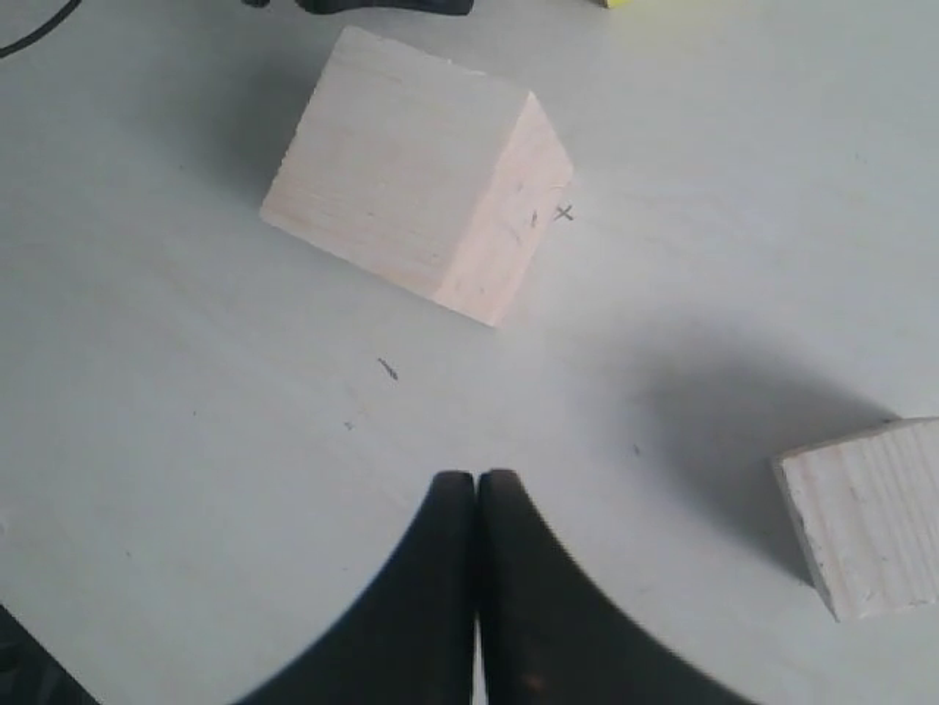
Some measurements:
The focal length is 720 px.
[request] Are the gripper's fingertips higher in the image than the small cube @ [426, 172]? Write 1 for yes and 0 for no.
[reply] 0
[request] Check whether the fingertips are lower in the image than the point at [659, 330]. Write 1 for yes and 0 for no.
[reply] 1
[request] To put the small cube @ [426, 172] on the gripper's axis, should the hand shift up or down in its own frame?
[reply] up
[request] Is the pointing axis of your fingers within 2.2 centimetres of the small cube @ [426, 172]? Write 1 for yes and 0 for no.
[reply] 0
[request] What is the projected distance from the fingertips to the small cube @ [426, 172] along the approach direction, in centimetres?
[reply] 15.3 centimetres
